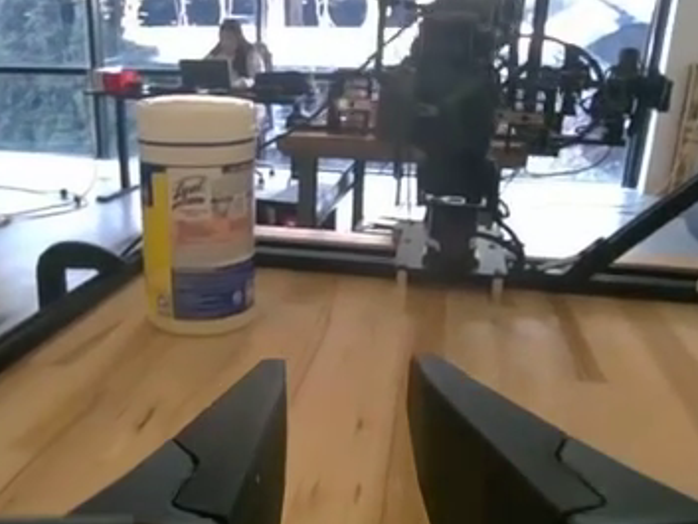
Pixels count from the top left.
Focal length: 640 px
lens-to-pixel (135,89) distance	4.16 meters.
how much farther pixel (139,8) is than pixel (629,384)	4.11 meters.
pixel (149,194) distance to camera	0.56 meters.
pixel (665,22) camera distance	4.36 meters.
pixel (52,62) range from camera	4.83 meters.
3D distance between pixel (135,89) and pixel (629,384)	4.17 meters.
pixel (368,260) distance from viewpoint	0.78 meters.
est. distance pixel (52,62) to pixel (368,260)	4.94 meters.
